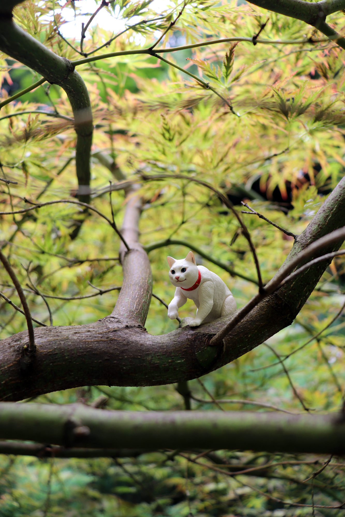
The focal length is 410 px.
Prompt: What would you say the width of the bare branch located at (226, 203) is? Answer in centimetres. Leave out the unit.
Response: 0.4

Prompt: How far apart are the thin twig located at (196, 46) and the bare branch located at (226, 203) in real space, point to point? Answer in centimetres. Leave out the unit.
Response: 16.7

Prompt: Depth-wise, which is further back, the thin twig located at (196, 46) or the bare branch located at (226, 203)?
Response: thin twig

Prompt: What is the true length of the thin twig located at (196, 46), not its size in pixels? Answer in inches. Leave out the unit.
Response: 8.2

